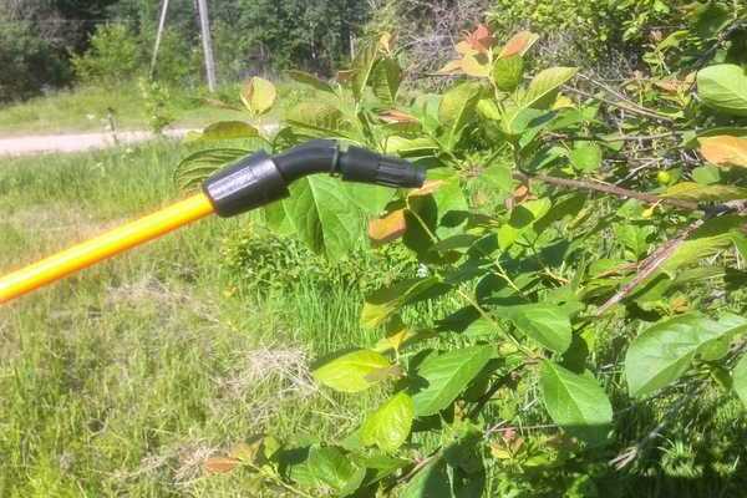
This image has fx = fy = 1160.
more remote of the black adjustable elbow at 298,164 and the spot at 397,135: the spot at 397,135
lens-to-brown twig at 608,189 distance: 76.3 cm
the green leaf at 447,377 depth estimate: 72.6 cm
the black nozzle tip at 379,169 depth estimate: 65.3 cm
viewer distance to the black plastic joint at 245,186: 65.0 cm
